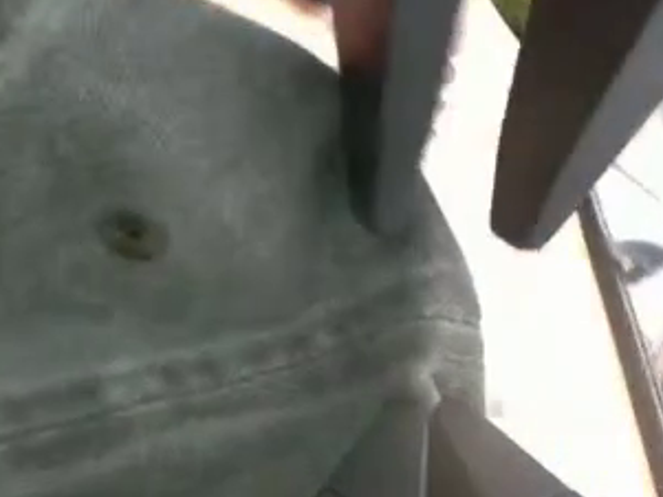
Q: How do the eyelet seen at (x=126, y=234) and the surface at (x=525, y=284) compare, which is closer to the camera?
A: eyelet seen at (x=126, y=234)
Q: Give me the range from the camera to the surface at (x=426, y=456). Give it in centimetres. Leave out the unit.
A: 8.2
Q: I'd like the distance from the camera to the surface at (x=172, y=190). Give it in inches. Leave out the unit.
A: 4.7
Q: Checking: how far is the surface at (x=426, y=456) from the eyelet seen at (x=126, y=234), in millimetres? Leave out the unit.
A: 63
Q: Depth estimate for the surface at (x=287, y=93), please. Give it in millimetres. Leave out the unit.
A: 124
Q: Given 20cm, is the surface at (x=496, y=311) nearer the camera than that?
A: no
